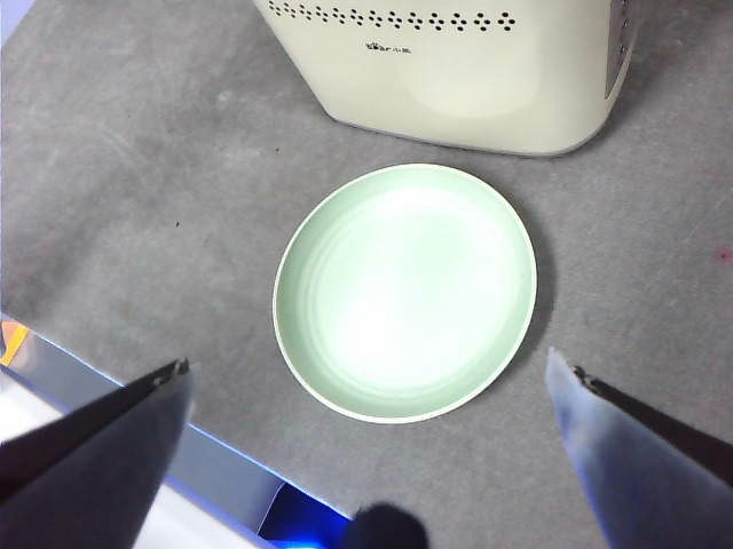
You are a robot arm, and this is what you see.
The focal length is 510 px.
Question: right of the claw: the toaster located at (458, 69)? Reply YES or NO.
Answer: YES

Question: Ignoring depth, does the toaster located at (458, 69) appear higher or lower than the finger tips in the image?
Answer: The toaster located at (458, 69) is higher in the image.

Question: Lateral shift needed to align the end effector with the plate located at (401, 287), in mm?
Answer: For the plate located at (401, 287): 21 millimetres to the right.

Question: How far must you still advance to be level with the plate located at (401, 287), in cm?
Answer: Something like 25.1 centimetres.

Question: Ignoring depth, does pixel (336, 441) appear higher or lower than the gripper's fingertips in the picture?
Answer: In the picture, pixel (336, 441) appears lower than the gripper's fingertips.

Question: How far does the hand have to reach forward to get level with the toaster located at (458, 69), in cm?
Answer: 23.2 centimetres or so.

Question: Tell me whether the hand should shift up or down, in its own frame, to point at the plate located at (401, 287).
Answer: In gripper coordinates, the vertical direction toward the plate located at (401, 287) is down.

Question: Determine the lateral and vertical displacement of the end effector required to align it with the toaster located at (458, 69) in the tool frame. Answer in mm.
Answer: The in-plane displacement from the gripper axis to the toaster located at (458, 69) amounts to 52 millimetres to the right and 74 millimetres up.

